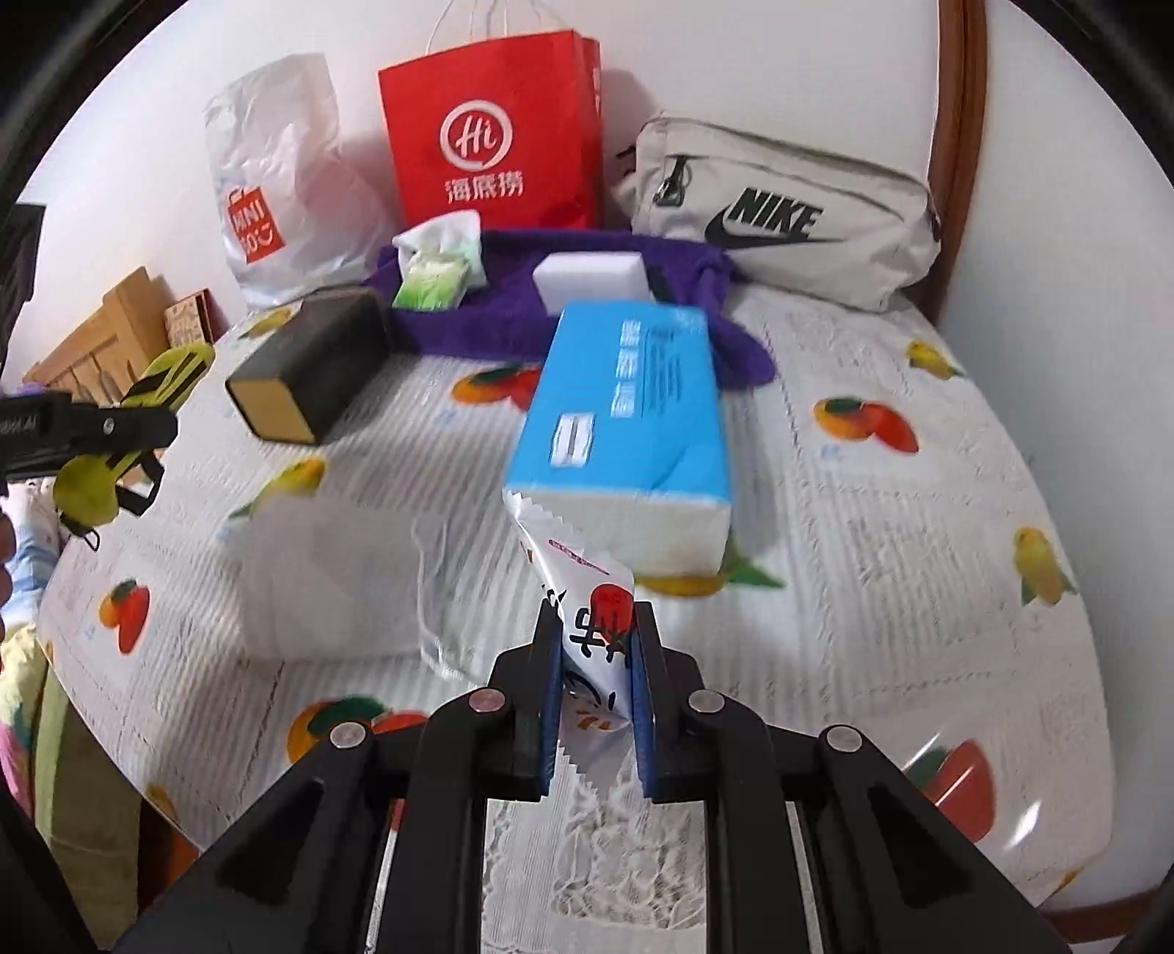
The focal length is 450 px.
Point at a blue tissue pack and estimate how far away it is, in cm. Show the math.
Location: (621, 445)
Endpoints: (519, 438), (724, 438)
Size in the image = 724 - 519 = 205 px
Actual size: about 8.4 cm
Depth = focal length * actual size / size in the image = 450 * 8.4 / 205 = 18.4 cm
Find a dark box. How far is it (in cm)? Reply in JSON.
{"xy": [295, 385], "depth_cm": 23.5}
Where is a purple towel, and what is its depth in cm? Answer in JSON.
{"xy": [499, 323], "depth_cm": 29.8}
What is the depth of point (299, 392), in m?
0.240
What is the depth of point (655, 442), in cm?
17.6
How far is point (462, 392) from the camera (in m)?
0.299
